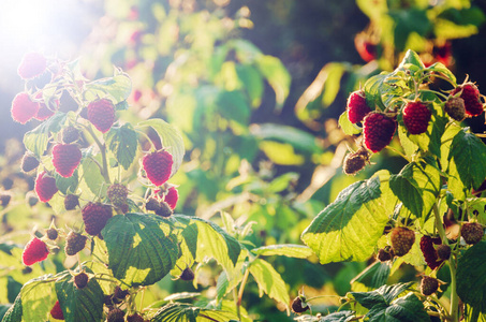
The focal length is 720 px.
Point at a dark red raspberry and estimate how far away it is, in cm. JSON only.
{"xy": [378, 131], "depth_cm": 40.7}
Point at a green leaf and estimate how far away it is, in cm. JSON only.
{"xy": [349, 223], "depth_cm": 43.1}
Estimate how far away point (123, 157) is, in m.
0.43
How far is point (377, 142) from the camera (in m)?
0.41
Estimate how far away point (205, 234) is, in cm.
46.8
